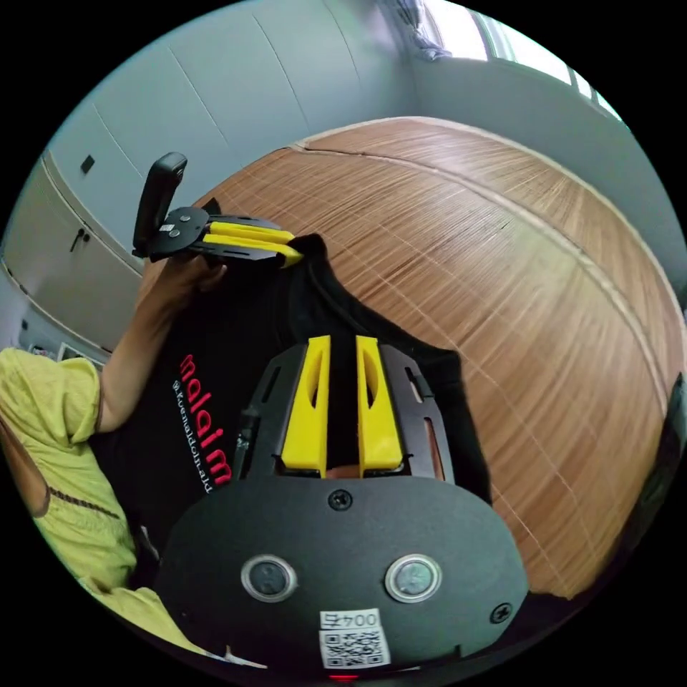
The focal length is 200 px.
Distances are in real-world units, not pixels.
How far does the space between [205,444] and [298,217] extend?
1.308 feet

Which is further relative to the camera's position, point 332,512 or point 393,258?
point 393,258

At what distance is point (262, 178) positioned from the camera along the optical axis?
1.673ft

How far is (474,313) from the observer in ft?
0.602

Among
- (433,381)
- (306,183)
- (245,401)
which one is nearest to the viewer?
(433,381)

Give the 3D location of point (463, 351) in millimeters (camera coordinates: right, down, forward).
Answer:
(119, 1, 174)

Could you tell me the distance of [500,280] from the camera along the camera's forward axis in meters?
0.188

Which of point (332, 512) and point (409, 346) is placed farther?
point (409, 346)

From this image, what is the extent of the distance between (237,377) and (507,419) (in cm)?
28.7

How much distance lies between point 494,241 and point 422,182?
0.668 ft

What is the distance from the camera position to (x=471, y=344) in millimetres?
174

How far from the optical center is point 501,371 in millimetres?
157

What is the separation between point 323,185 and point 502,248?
0.385m

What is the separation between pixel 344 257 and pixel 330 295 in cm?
7.3

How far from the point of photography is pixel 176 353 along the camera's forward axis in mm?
263

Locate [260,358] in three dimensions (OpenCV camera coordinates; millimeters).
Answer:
(-90, 9, 218)

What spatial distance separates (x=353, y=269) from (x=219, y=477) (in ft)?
0.980

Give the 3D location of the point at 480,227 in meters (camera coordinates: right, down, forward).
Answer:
(0.208, -0.181, 0.222)

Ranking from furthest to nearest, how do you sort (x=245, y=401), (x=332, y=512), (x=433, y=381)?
(x=245, y=401) > (x=433, y=381) > (x=332, y=512)

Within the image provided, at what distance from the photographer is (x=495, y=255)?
201 mm

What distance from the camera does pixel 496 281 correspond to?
18.9cm

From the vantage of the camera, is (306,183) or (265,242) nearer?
(265,242)

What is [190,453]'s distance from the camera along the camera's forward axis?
0.197m
